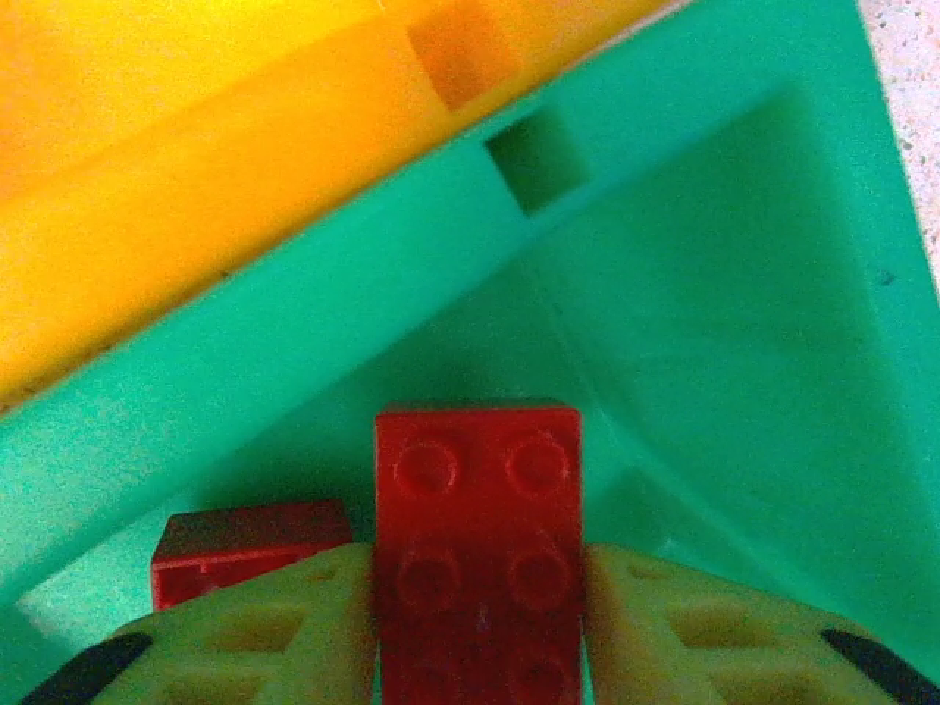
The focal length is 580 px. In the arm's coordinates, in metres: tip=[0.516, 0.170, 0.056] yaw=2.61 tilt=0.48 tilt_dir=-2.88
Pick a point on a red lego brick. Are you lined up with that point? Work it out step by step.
Red lego brick: at (478, 557)
Going straight down, the gripper lands at: (480, 571)
Error right in the picture ≈ -0.003 m
Error up in the picture ≈ 0.007 m
Picture right, in the arm's axes = (cos(yaw), sin(yaw)) = (cos(2.61), sin(2.61)) = (-0.862, 0.507)
Picture up, in the arm's axes = (-sin(yaw), cos(yaw)) = (-0.507, -0.862)
Move = error right × picture right + error up × picture up = -0.003 × (-0.862, 0.507) + 0.007 × (-0.507, -0.862) = (-0.001, -0.008) m
New position = tip + move = (0.516, 0.170) + (-0.001, -0.008) = (0.515, 0.162) m
Distance to move = √((-0.001)² + (-0.008)²) = 0.008 m
Lined up (within 0.02 m)? 0.008 < 0.02, so yes
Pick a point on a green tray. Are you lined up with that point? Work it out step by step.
Green tray: at (736, 295)
Going straight down, the gripper lands at: (480, 571)
Error right in the picture ≈ 0.026 m
Error up in the picture ≈ 0.044 m
Picture right, in the arm's axes = (cos(yaw), sin(yaw)) = (cos(2.61), sin(2.61)) = (-0.862, 0.507)
Picture up, in the arm's axes = (-sin(yaw), cos(yaw)) = (-0.507, -0.862)
Move = error right × picture right + error up × picture up = 0.026 × (-0.862, 0.507) + 0.044 × (-0.507, -0.862) = (-0.045, -0.025) m
New position = tip + move = (0.516, 0.170) + (-0.045, -0.025) = (0.471, 0.145) m
Distance to move = √((-0.045)² + (-0.025)²) = 0.051 m
Lined up (within 0.02 m)? 0.051 ≥ 0.02, so no
